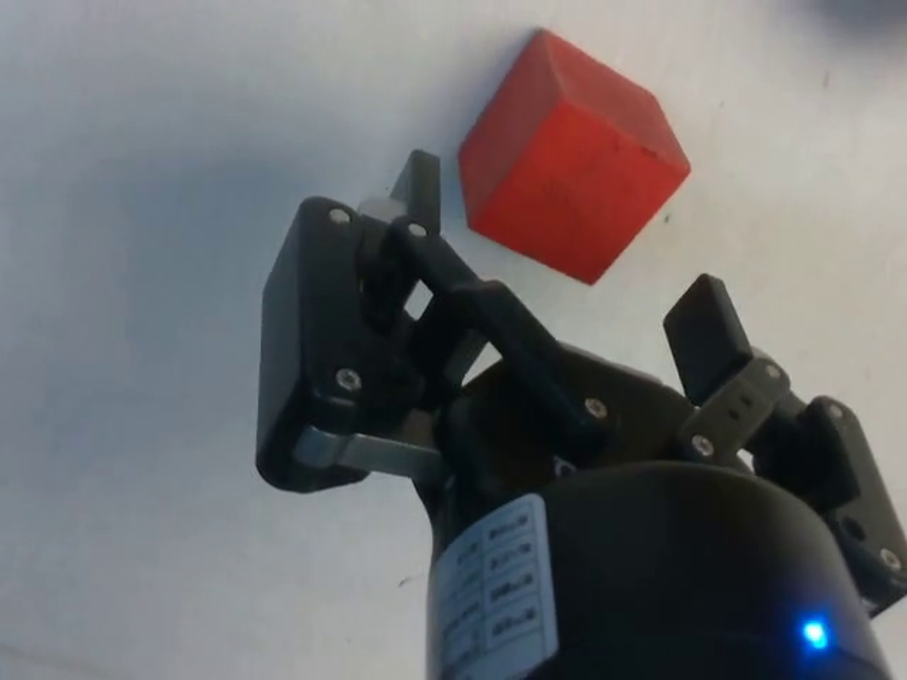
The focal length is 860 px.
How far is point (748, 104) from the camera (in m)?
0.297
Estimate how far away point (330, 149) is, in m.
0.299
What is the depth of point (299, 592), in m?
0.472
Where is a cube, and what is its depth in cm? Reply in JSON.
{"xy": [571, 156], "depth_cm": 24.7}
